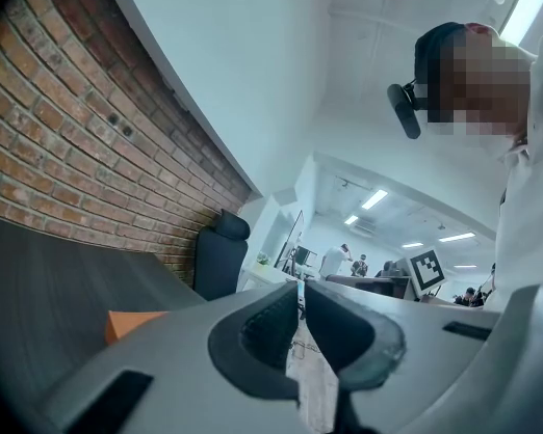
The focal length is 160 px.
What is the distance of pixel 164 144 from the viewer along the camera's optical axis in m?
0.580

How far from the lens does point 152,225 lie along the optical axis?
0.688m

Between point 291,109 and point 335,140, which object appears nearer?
point 291,109

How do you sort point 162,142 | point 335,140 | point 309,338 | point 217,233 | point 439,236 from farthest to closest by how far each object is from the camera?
point 439,236, point 309,338, point 335,140, point 217,233, point 162,142

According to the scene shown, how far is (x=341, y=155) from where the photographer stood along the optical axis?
4.623ft

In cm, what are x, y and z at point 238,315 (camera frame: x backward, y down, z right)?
(-7.1, 4.8, -1.7)

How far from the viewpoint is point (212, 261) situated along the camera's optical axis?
3.131ft

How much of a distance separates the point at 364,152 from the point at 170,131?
1.624 m

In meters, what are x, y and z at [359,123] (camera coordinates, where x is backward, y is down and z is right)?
(-1.449, -1.090, 0.986)

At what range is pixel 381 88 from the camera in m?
1.245

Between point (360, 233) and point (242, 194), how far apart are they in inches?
166.10

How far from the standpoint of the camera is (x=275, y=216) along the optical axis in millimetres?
1701

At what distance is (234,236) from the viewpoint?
112.0cm

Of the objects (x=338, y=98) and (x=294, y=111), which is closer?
(x=294, y=111)

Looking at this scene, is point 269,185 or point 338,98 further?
point 338,98

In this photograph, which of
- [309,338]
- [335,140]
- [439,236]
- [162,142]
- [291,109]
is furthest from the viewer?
[439,236]

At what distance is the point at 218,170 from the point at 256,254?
0.925 metres

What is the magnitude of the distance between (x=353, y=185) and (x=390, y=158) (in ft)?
6.533

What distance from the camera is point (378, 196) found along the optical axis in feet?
9.465

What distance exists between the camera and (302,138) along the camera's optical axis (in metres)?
1.483

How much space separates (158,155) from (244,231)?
0.767 meters

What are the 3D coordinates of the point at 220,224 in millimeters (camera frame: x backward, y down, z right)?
(-976, 50, -320)

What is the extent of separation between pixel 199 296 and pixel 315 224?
439.9 cm
